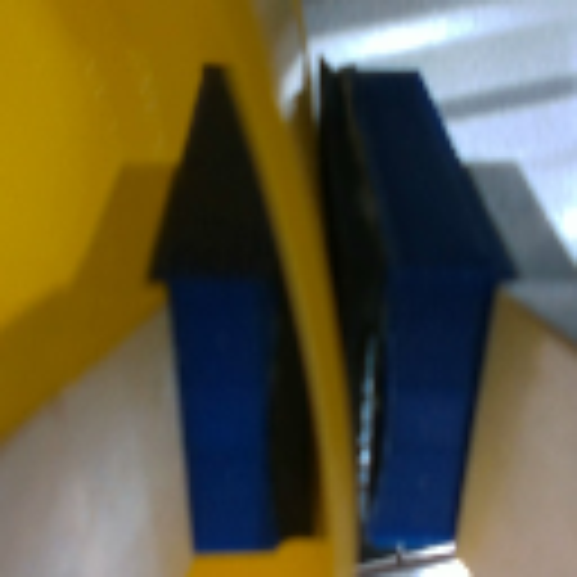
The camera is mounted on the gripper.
- How far off is the point at (407, 60) from whoever took this picture?
[a] 7.4 inches
[b] 14.6 inches
[c] 28.6 inches
[d] 56.1 inches
- [a] 7.4 inches
- distance from camera to the point at (561, 187)?
[a] 8.0 inches
[b] 13.0 inches
- [a] 8.0 inches
- Guess how far the point at (430, 78) is from the lens.
[a] 7.5 inches
[b] 3.5 inches
- [a] 7.5 inches
- For the log: distance between the point at (466, 132) and the point at (520, 87)?
[a] 0.4 inches
[b] 1.6 inches
[c] 0.8 inches
- [c] 0.8 inches
- Would you say the point at (556, 187) sits under 20 inches away from the camera?
[a] Yes
[b] No
- [a] Yes
